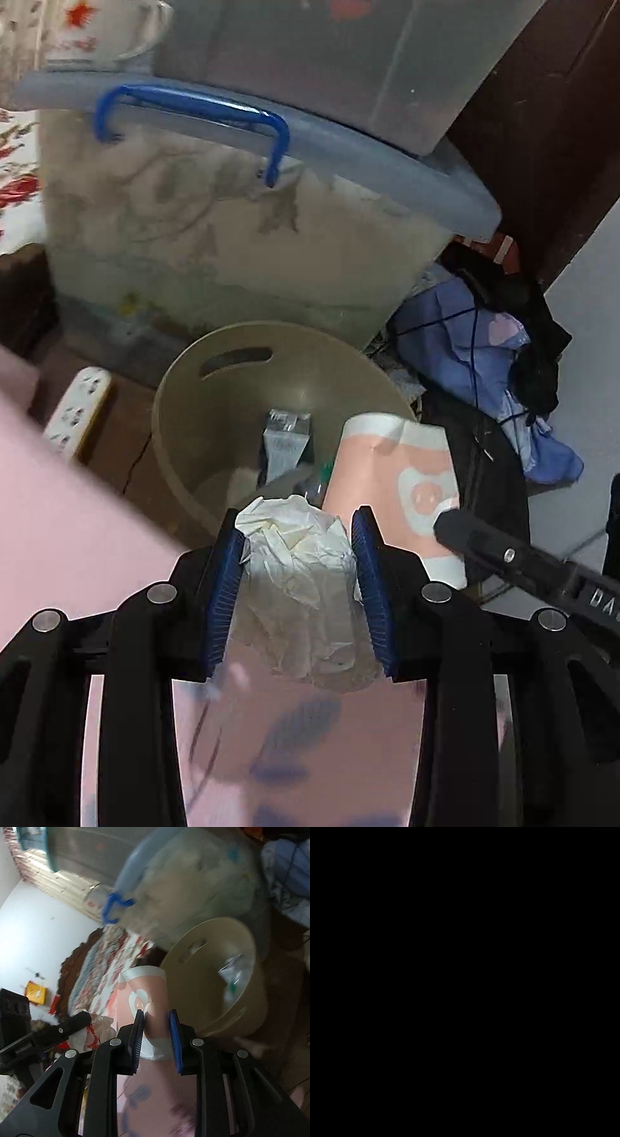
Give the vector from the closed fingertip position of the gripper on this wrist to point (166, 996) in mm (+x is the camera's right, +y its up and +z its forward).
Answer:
(8, 22, 1)

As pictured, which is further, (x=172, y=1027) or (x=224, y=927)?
(x=224, y=927)

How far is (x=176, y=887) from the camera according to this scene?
21.9 cm

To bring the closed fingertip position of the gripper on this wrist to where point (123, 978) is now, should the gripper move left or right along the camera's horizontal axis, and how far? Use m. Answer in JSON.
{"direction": "left", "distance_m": 0.035}

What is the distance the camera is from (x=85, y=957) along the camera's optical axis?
2269 mm

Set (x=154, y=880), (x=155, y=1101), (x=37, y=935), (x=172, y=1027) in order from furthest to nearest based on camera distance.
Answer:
(x=37, y=935) > (x=154, y=880) > (x=155, y=1101) > (x=172, y=1027)

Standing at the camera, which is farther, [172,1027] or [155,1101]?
[155,1101]

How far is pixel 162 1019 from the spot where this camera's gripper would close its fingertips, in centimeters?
1.4

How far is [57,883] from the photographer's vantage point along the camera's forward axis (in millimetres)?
1427

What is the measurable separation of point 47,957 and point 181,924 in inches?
102.43

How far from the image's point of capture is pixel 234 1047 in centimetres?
30.1

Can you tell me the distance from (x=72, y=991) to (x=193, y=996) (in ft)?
7.92

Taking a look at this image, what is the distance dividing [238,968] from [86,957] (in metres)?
2.44

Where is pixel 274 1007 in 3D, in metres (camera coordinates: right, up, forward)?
(0.285, -0.061, 0.262)

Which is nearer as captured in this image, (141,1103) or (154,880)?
(141,1103)

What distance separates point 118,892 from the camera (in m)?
0.25

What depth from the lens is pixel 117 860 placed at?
265mm

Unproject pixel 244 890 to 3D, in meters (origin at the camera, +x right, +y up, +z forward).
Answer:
(0.189, 0.191, 0.221)

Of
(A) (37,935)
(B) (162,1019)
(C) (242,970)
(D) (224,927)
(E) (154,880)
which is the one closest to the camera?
(B) (162,1019)

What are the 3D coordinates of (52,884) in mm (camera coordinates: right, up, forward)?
(-1595, 1505, 1476)

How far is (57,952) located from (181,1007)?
8.471 feet

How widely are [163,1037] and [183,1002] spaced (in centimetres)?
22.5

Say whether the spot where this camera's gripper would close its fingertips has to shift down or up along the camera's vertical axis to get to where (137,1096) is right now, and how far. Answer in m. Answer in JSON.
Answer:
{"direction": "down", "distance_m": 0.139}

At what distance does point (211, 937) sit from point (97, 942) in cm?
231.4

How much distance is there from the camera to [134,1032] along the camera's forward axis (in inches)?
3.51

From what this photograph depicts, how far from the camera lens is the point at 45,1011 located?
2052 millimetres

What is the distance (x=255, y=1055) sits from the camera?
0.24 meters
